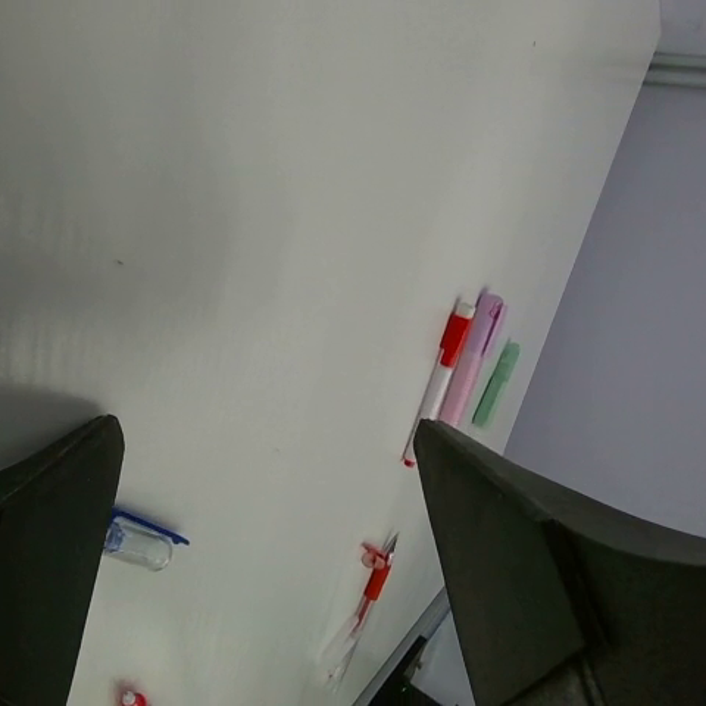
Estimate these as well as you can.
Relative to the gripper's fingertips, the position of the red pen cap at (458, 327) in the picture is higher.
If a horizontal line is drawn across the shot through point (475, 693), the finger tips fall above it.
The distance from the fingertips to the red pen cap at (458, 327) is 242 millimeters.
